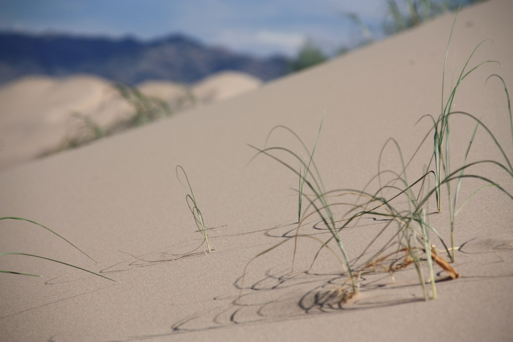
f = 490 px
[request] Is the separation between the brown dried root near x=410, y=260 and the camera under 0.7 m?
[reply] No.
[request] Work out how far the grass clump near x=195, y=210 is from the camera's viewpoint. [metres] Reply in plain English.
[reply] In camera coordinates, the grass clump near x=195, y=210 has a depth of 1.599 m.
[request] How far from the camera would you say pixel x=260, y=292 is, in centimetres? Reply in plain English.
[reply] Measured from the camera, pixel x=260, y=292 is 106.9 cm away.
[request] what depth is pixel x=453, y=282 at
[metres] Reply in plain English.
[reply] Relative to the camera, pixel x=453, y=282 sits at a depth of 0.990 m.
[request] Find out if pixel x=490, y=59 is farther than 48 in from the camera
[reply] Yes.
